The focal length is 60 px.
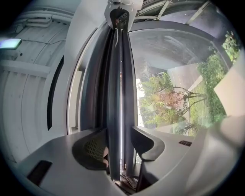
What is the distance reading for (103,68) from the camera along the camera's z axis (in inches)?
4.36

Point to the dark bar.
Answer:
(114, 77)
